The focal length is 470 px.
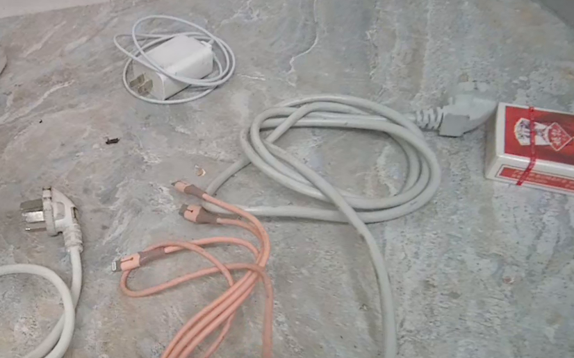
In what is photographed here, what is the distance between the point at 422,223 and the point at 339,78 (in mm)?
163

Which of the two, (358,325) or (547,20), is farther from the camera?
(547,20)

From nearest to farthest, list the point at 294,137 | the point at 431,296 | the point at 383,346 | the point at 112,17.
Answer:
the point at 383,346 < the point at 431,296 < the point at 294,137 < the point at 112,17

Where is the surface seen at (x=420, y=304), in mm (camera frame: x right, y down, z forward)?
(72, 71, 312)

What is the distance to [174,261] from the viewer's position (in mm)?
305

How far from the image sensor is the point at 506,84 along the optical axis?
0.474 metres

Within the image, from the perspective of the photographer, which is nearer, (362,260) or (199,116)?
(362,260)

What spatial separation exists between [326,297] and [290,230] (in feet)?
0.172

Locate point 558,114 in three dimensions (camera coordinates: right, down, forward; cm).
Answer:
(17.1, -3.7, 41.5)

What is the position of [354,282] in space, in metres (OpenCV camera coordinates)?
(0.037, 0.061, 0.315)

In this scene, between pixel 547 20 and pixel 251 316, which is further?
pixel 547 20

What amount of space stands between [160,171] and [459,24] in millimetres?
328

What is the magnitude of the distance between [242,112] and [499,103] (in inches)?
7.13

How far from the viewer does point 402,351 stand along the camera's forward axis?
0.946 feet

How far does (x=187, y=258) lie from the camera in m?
0.309

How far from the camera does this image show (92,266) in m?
0.292

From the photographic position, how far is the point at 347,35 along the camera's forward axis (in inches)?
20.46

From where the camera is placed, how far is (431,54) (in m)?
0.504

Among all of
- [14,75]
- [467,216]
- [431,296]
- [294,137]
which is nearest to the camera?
[431,296]

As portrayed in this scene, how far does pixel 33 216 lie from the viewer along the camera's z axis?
0.288m

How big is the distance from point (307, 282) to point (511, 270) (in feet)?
0.384

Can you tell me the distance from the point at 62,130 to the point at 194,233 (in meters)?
0.167

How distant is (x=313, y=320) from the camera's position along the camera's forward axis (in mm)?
292
